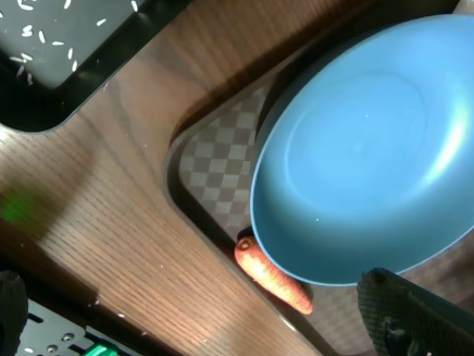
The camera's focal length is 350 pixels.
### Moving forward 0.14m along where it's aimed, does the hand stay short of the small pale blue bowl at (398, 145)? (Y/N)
Y.

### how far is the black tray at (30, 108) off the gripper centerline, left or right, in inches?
Left 3in.

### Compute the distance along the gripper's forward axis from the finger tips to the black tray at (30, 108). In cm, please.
12cm.

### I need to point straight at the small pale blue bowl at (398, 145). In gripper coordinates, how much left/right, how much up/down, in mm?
Right 163mm / down 34mm.

